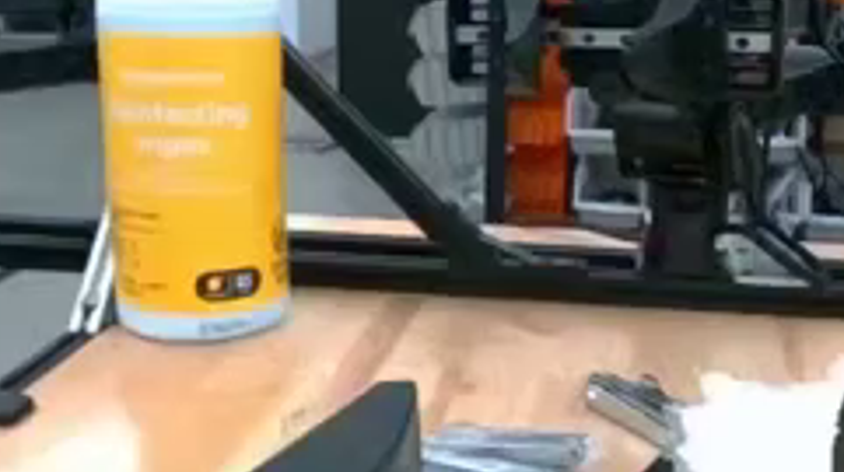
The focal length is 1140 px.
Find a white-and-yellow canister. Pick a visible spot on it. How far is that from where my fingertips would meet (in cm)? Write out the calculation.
Where the fingertips would meet: at (621, 424), depth ≈ 10.9 cm
White-and-yellow canister: at (190, 22), depth ≈ 64.2 cm
Forward = object depth - fingertip depth = 64.2 - 10.9 = 53.3 cm
Right of the fingertips ≈ -19.3 cm
Down from the fingertips ≈ -13.7 cm
Total distance = sqrt(forward^2 + right^2 + down^2) = sqrt(53.3^2 + (-19.3)^2 + (-13.7)^2) = 58.3 cm
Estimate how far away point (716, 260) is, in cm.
77.5
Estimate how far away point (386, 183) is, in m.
0.778
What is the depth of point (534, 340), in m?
0.706
